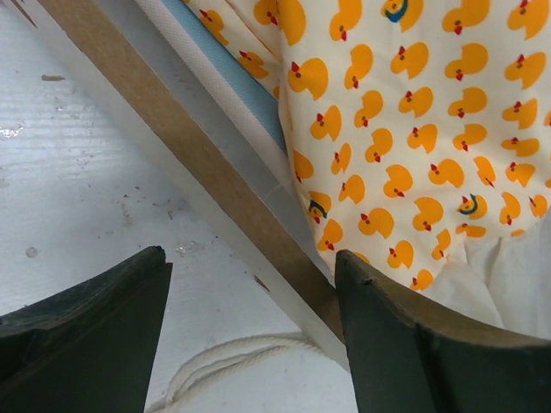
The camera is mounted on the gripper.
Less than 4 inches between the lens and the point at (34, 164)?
no

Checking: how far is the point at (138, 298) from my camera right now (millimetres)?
111

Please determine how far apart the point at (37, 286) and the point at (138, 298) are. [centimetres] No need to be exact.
17

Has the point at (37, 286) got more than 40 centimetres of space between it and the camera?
no

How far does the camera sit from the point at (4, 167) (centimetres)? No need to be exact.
22

